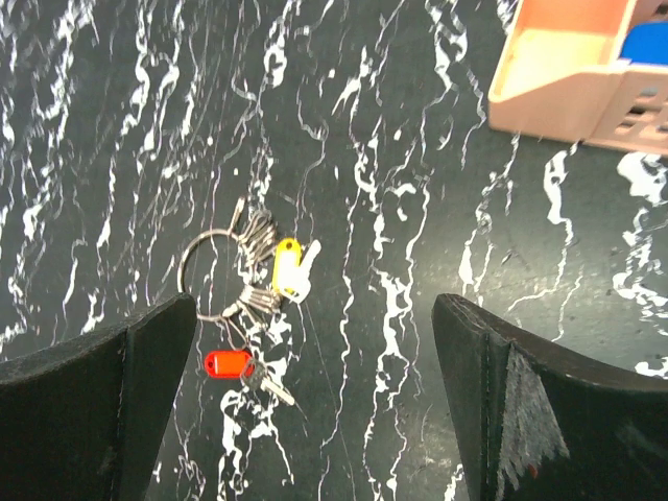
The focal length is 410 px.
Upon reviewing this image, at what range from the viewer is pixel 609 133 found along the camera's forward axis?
0.265m

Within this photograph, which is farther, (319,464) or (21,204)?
(21,204)

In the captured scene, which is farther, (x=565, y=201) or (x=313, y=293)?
(x=313, y=293)

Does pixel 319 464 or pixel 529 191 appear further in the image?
pixel 319 464

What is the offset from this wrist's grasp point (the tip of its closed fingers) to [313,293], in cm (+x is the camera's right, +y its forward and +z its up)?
(-0.9, 19.1, -1.6)

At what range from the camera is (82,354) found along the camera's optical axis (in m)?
0.087

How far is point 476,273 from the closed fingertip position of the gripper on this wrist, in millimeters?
186

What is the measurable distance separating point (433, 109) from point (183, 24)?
30.5cm

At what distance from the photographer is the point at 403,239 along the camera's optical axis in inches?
12.66

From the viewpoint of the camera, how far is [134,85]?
458 millimetres

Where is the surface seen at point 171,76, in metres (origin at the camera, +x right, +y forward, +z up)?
(-0.176, 0.440, 0.192)

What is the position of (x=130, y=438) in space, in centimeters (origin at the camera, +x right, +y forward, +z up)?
(-5.0, 9.9, -4.5)

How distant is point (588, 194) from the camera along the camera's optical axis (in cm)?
28.1

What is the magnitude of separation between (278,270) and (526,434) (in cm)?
28.6

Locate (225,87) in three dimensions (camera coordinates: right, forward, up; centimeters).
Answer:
(-10.9, 41.1, 16.8)

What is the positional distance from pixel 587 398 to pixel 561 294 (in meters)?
0.244

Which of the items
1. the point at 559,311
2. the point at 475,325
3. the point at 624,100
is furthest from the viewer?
the point at 559,311

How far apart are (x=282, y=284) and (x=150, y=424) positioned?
239mm

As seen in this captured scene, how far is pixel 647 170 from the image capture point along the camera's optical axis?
27.1 cm

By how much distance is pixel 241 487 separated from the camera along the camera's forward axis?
335 mm

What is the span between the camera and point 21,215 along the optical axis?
19.29 inches

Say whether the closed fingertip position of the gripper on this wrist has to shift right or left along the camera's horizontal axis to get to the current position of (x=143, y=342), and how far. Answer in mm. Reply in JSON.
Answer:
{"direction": "left", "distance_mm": 42}

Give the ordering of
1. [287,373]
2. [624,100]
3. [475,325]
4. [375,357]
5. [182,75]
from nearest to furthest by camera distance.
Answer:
[475,325], [624,100], [375,357], [287,373], [182,75]

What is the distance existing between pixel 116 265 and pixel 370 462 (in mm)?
314

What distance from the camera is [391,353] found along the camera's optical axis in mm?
310

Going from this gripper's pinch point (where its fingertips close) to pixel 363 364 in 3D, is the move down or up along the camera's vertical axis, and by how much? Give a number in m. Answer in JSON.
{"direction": "down", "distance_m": 0.068}

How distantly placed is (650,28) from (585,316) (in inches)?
7.45
